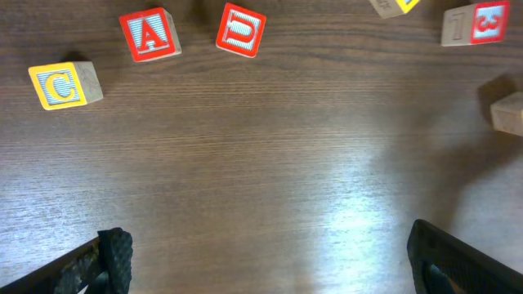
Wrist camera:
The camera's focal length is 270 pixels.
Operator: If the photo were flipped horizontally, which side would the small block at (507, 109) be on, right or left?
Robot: Left
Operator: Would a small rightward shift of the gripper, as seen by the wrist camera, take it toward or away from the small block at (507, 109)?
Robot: Toward
